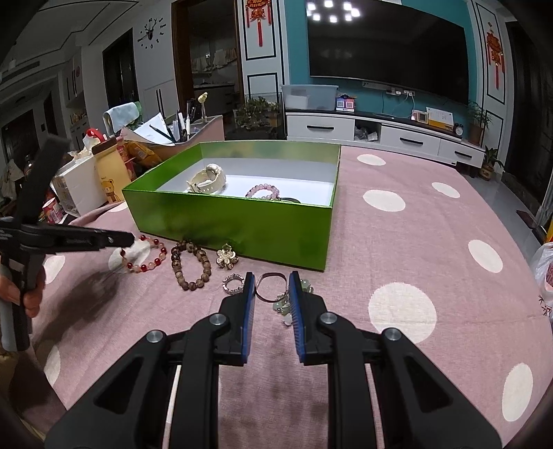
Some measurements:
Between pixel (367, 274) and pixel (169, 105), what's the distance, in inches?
I'd say 118.0 in.
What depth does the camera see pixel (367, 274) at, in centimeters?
Roughly 20.0 cm from the viewpoint.
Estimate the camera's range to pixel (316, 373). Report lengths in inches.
Its depth is about 5.0 in.
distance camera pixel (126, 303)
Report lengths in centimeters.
Approximately 17.9 cm.
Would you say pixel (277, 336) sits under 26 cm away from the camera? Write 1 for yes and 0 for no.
1
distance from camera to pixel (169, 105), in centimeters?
It's about 224.8 cm away.
